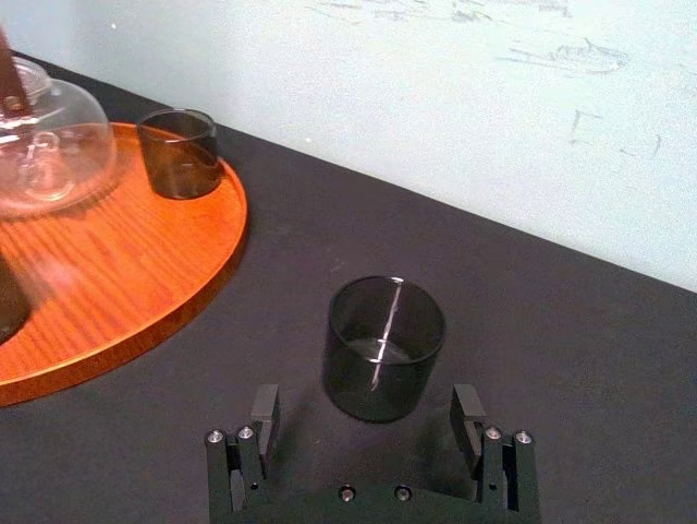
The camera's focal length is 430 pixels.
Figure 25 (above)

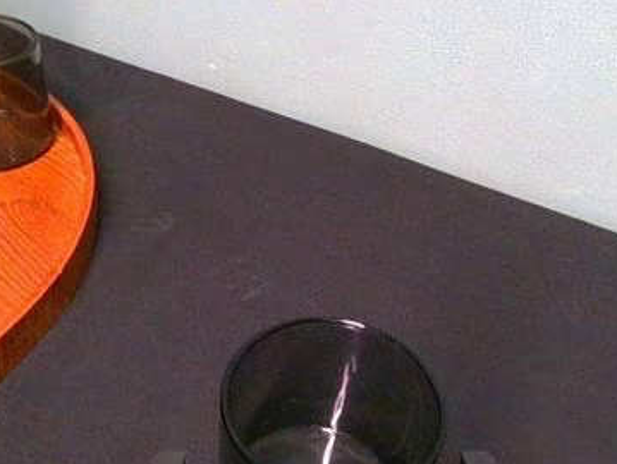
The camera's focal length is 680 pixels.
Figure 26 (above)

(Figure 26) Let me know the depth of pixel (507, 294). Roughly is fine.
32 cm
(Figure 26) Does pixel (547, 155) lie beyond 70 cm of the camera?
no
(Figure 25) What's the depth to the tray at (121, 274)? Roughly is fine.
31 cm
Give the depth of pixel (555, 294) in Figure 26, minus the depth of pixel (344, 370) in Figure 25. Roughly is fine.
10 cm
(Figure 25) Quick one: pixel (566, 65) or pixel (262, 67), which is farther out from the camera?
pixel (262, 67)
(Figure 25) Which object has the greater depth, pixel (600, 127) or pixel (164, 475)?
pixel (600, 127)
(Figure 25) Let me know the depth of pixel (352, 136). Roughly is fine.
46 cm
